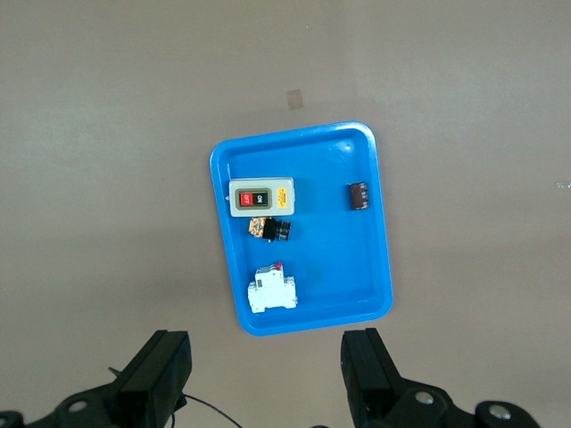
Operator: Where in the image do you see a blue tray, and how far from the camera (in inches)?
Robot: (330, 259), 23.7 inches
